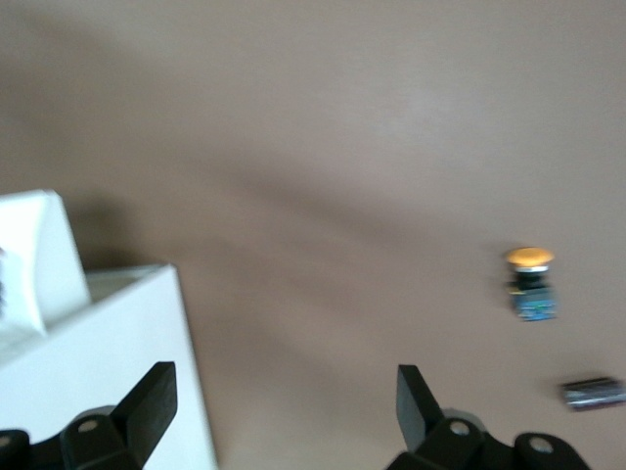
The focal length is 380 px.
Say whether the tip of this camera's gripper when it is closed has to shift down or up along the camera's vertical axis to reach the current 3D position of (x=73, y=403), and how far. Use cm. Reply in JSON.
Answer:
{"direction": "down", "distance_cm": 9.6}

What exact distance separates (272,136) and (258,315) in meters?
0.240

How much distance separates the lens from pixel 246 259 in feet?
1.660

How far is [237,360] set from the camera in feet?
1.785

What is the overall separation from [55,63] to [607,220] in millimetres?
703

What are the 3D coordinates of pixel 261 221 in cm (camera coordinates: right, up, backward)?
(-7.0, 1.9, -49.1)

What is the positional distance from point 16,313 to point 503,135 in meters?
0.523

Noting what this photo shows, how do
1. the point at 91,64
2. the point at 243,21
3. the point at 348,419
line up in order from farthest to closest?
the point at 348,419 → the point at 91,64 → the point at 243,21

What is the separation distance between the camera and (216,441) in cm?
58.2

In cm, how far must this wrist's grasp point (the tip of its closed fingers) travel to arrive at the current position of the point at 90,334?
29.5

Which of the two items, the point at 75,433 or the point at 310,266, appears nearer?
the point at 75,433

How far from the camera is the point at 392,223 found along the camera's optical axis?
46.6cm

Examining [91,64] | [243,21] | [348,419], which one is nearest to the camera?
[243,21]

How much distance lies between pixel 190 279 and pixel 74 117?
26.2 cm

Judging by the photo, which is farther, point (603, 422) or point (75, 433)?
point (603, 422)

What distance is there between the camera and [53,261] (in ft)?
1.171

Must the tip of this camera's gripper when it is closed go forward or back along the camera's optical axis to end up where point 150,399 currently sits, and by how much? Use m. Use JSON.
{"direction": "back", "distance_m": 0.038}

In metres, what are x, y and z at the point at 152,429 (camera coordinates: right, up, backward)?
(-0.055, -0.065, -0.127)

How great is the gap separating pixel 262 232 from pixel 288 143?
0.118 m

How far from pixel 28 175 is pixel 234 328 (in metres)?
0.360

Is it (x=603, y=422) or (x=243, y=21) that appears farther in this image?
(x=603, y=422)

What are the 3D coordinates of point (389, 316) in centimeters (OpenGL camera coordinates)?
(9.7, -10.5, -49.4)

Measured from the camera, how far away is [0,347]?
0.315 meters

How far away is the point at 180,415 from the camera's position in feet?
1.682

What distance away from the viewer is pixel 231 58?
0.450 m

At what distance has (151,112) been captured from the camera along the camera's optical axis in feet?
1.573

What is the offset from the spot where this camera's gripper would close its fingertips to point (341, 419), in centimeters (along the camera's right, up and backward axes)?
(4.9, -20.3, -37.6)
